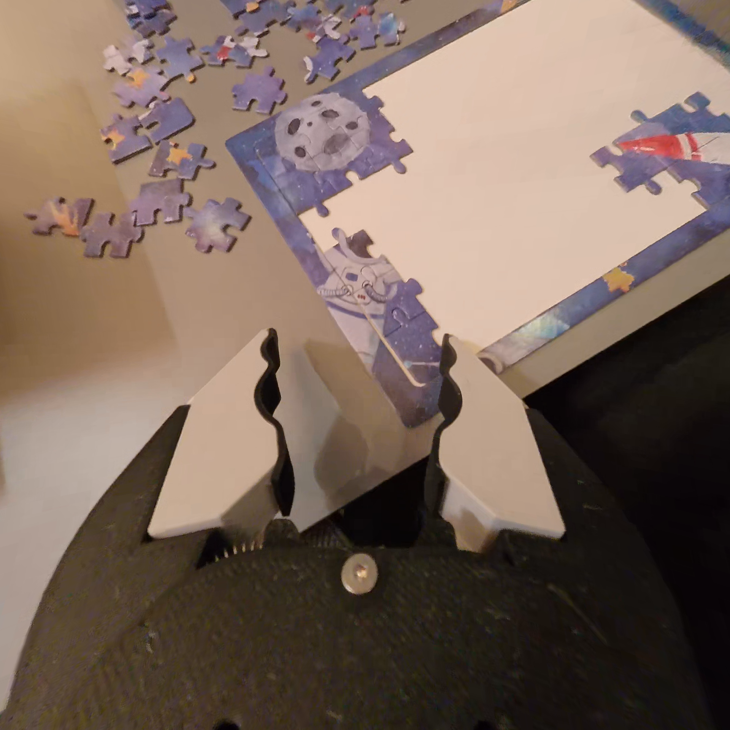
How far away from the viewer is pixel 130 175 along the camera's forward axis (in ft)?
0.65

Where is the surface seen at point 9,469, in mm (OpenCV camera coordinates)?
(-181, 53, 156)

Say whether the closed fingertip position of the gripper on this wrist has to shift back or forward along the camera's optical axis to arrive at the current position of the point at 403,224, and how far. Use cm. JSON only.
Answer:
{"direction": "forward", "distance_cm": 2.5}

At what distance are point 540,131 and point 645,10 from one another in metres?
0.13

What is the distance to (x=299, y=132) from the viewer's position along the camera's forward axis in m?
0.20

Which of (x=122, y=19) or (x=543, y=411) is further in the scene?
(x=122, y=19)

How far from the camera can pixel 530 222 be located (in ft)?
0.57

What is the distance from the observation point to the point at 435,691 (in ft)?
0.13

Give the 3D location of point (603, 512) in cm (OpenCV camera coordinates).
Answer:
(4.9, 3.1, 6.3)

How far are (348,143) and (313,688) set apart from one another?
0.24 metres

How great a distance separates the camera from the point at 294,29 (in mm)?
220

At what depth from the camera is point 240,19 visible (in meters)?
0.23

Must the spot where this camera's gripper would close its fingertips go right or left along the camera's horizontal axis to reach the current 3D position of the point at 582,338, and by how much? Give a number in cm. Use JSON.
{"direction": "right", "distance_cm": 11.1}

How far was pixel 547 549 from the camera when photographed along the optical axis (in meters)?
0.06

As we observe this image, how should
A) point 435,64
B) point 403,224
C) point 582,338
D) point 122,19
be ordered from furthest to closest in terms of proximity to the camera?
1. point 122,19
2. point 435,64
3. point 403,224
4. point 582,338

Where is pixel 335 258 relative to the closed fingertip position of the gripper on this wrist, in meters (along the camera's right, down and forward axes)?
(-0.017, -0.046, 0.022)

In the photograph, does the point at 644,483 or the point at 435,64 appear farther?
the point at 435,64

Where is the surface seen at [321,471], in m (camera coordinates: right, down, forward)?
(-0.021, 0.051, 0.148)

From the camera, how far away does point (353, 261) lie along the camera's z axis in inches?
6.83

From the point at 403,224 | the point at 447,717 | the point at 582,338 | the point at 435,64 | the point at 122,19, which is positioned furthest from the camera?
the point at 122,19

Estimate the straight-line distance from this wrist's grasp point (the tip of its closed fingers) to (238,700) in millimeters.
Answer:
128

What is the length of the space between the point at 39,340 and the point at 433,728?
0.24 meters

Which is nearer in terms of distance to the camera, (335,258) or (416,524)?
(416,524)

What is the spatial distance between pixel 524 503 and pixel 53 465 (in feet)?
0.70

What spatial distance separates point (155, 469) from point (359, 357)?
0.342 feet

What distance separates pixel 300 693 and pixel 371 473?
109mm

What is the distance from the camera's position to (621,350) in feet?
0.51
